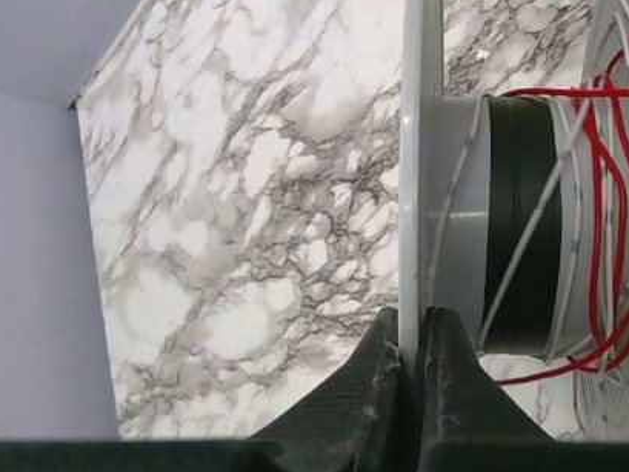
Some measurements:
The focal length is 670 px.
From the camera's point of view, which is nearer: point (x=625, y=277) or point (x=212, y=408)?
point (x=625, y=277)
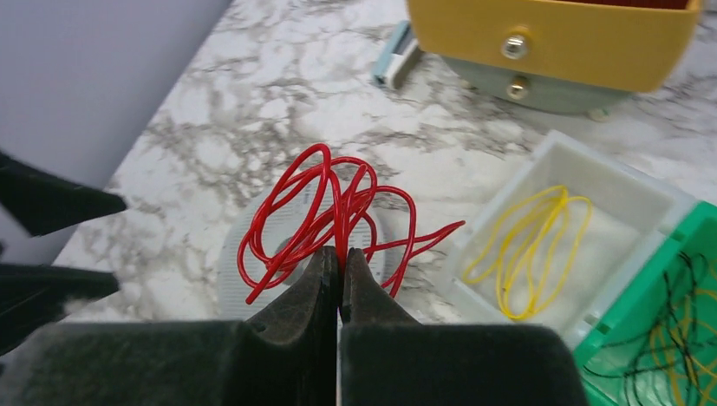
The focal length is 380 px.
From the camera's point of view, which is nearer: point (x=35, y=42) or point (x=640, y=125)?
point (x=640, y=125)
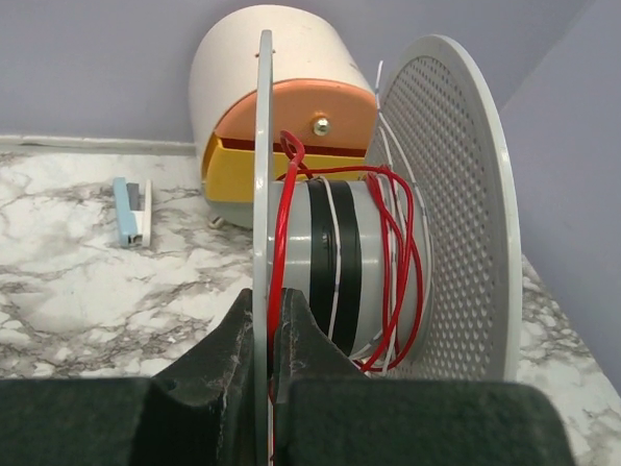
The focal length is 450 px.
From the camera's point of view, which is nearer: point (x=3, y=43) or point (x=31, y=421)?
point (x=31, y=421)
